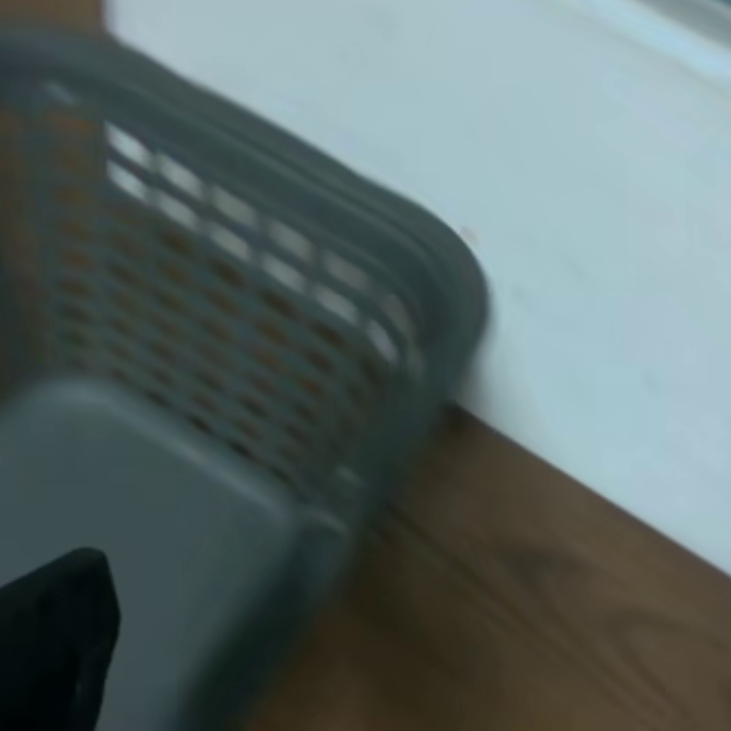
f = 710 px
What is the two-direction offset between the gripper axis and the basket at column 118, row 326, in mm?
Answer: It's 227 mm left and 125 mm down in the gripper's frame.
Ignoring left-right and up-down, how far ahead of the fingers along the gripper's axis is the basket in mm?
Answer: The basket: 351 mm.
